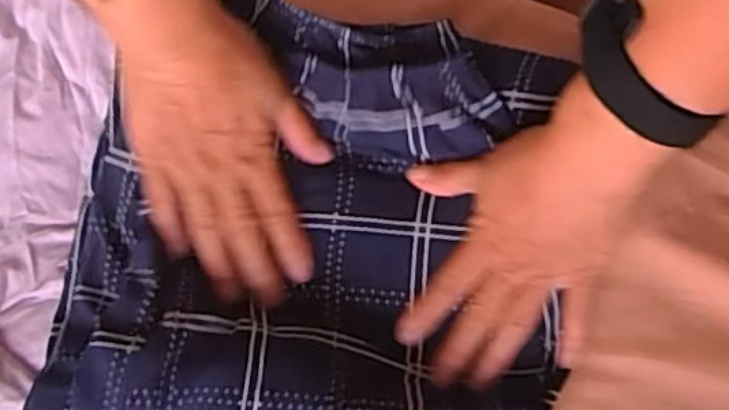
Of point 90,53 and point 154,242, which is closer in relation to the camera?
point 154,242

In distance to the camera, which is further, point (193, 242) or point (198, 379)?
point (193, 242)

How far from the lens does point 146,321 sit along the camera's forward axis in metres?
0.410

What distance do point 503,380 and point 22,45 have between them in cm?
34.9

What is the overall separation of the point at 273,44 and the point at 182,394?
0.656 feet

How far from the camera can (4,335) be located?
0.451m

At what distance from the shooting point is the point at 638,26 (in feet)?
1.027

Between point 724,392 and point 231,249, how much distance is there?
28.7 cm

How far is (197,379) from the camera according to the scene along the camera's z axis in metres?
0.397

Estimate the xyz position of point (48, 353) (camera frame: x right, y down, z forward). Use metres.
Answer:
(-0.176, 0.083, 0.437)

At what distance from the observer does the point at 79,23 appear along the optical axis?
0.477 m

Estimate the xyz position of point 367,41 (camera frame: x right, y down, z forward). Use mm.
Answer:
(2, -93, 457)

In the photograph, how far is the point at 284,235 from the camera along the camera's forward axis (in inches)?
17.56

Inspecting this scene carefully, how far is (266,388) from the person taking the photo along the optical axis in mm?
399

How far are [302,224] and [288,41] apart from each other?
0.105 metres

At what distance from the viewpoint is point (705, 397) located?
436 mm

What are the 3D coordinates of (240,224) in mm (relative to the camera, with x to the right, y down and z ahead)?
(-69, 11, 440)

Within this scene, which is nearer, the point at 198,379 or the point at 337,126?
the point at 198,379

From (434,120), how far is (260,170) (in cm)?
10.1

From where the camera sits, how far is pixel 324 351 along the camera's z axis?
425 millimetres

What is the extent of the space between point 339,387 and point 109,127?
201 mm
